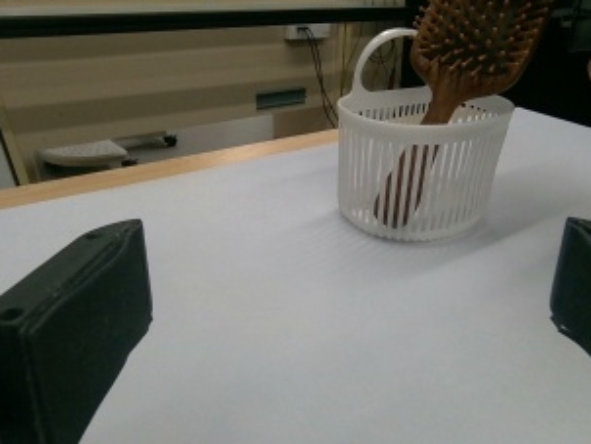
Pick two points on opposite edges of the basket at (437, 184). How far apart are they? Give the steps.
Real size ≈ 12.0 cm
Edge pixels: (339, 117), (497, 161)
Size in pixels = √((497 - 339)² + (161 - 117)²) = 164 px
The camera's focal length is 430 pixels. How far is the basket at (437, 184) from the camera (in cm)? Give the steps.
Distance = focal length · real size / size in pixels = 430 · 12.0 / 164 = 31.5 cm
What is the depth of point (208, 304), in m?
0.257
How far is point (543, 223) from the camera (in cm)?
34.9
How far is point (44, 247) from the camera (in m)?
0.307
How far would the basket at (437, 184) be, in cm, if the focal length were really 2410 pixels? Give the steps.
Distance = focal length · real size / size in pixels = 2410 · 12.0 / 164 = 176.3 cm
